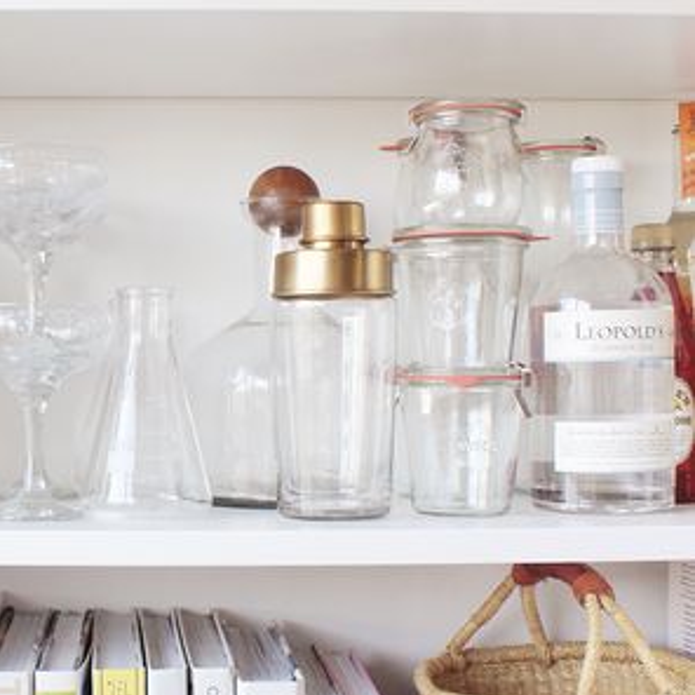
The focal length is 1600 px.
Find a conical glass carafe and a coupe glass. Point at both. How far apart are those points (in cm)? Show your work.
Conical glass carafe: at (240, 390), depth ≈ 109.7 cm
Coupe glass: at (34, 383), depth ≈ 102.5 cm
Difference across the image ≈ 13.7 cm
Depth difference = 109.7 − 102.5 = 7.2 cm
Total distance = √(difference across the image² + depth difference²) = √(13.7² + 7.2²) = 15.5 cm
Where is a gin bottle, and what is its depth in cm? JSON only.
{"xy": [602, 365], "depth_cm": 102.4}
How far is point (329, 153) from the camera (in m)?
1.167
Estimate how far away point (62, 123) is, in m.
1.169
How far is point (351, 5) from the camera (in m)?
0.942
